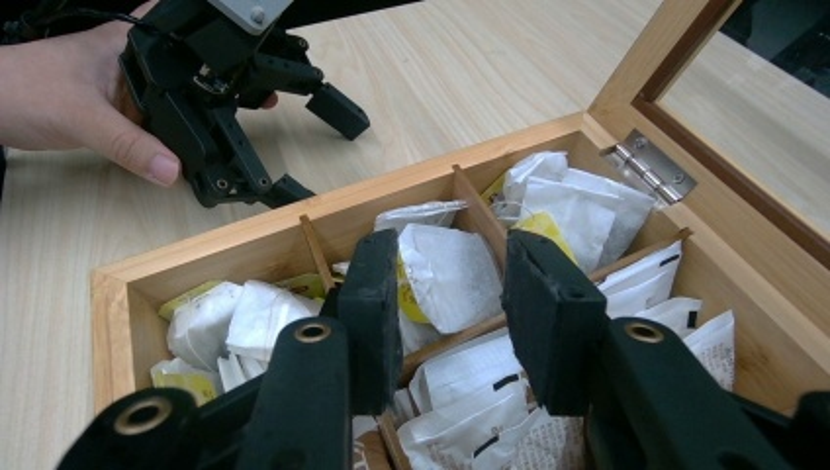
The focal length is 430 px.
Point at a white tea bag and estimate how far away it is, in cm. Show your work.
Pixel: (451, 271)
Endpoints: (433, 227), (472, 323)
Size in the image = sqrt((472 - 433)^2 + (323 - 227)^2) = 104 px
Real size: about 3.7 cm
Depth = focal length * real size / size in the image = 430 * 3.7 / 104 = 15.3 cm
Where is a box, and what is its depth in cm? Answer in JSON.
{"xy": [756, 257], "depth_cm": 16.1}
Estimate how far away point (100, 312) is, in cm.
14.6
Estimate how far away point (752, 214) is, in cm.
16.2
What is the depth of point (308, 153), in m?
0.296
